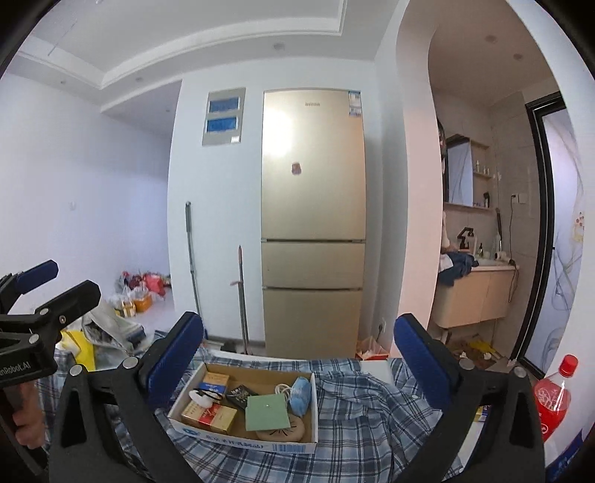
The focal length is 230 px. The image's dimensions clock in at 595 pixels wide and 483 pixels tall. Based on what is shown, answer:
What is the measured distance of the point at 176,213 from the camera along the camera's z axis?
1.70 metres

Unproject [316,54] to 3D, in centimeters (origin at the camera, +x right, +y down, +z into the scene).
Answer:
(17.0, -163.4, 140.4)

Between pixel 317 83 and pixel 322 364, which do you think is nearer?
pixel 322 364

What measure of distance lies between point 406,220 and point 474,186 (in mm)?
1019

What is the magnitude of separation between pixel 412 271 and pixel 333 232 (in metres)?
0.54

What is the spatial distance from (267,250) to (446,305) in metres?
1.17

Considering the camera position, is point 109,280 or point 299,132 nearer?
point 299,132

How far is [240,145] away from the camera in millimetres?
1588

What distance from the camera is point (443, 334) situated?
1.60 metres

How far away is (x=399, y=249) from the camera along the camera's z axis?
4.201 feet

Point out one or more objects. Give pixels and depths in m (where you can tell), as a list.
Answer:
- shallow cardboard box (245, 441): 0.243 m
- red bottle (554, 401)
- rumpled blue plaid cloth (371, 405): 0.344 m
- blue face mask (301, 393): 0.366 m
- beige round pouch (282, 433): 0.285 m

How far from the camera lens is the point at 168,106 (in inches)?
81.32

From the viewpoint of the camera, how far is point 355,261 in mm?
1131

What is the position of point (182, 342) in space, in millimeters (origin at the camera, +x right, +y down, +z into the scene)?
(-49, 40, 84)

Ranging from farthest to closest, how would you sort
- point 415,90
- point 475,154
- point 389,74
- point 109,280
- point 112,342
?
point 109,280, point 475,154, point 389,74, point 415,90, point 112,342

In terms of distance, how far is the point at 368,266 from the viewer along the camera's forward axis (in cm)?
166.4

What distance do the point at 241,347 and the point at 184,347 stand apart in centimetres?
189.9

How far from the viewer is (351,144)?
105.2 cm
